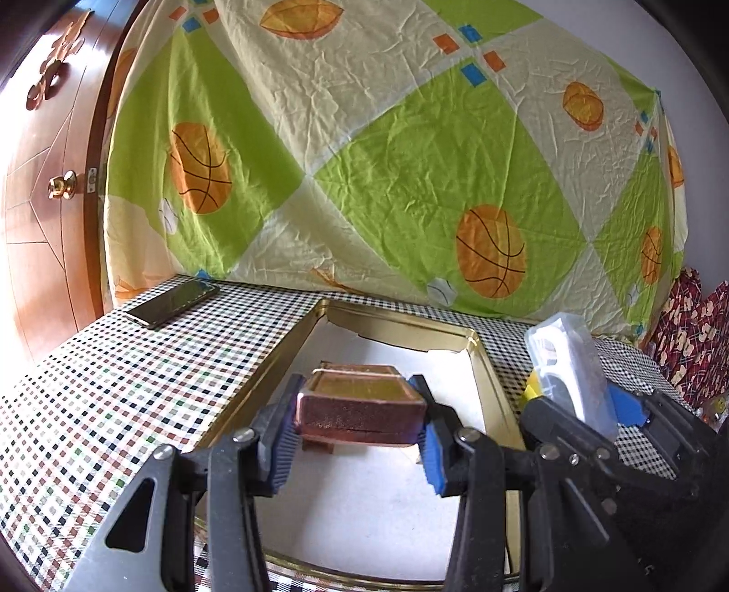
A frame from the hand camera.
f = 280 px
How far do you reckon the gold tin tray at 495,387 is from the phone at 172,303? Round it. Answer in a sentence.
The 3D distance between the gold tin tray at 495,387 and the phone at 172,303 comes to 0.42 metres.
How far back from the lens is the phone at 172,303? Round it. Answer in a sentence.
Looking through the camera, the phone at 172,303 is about 0.35 metres away.
between the gold tin tray at 495,387 and point 202,168 which is further from camera
Answer in a sentence.
Depth comparison of the gold tin tray at 495,387 and point 202,168: the farther is point 202,168.
What's the distance to the basketball-print sheet at 365,159 from the camera position? Round it. Answer in a sentence.
From the lens, the basketball-print sheet at 365,159 is about 0.37 metres away.
What's nearer the camera in this picture, point 290,300 or point 464,430? Answer in a sentence.
For point 290,300 versus point 464,430, closer to the camera is point 464,430.
